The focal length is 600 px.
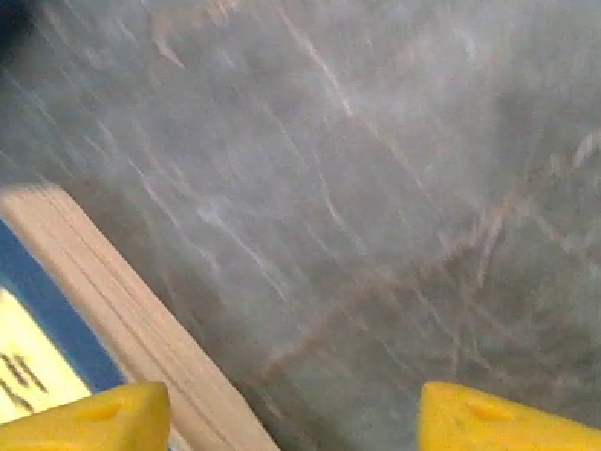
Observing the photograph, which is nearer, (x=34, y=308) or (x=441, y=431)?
(x=441, y=431)

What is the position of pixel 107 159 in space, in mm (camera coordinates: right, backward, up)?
(-43, -131, 15)

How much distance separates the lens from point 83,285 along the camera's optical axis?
0.386 ft

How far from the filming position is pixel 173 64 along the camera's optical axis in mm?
122

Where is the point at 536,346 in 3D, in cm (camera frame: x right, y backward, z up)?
(4.0, -10.3, -2.0)

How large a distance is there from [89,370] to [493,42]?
94 millimetres

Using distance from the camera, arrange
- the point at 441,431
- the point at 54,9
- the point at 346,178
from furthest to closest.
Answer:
1. the point at 54,9
2. the point at 346,178
3. the point at 441,431

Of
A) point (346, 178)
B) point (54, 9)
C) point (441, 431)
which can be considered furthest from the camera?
point (54, 9)

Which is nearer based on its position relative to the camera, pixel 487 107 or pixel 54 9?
pixel 487 107

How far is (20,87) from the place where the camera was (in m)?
0.137

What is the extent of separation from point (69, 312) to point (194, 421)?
31mm

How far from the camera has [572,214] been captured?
0.322 ft

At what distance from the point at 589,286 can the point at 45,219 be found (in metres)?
0.103

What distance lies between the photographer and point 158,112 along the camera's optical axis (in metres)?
0.124

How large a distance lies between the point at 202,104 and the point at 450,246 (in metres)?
0.056

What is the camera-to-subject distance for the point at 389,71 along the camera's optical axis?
10.6 centimetres

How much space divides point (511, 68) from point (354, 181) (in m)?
0.034

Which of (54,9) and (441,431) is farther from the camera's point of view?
(54,9)

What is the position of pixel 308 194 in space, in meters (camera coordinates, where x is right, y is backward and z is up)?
(0.001, -0.114, 0.006)

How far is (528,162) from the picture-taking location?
100 mm

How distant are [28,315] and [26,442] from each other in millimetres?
53

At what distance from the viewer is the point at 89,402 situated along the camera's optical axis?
8.3cm

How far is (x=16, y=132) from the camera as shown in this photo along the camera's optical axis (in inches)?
5.49
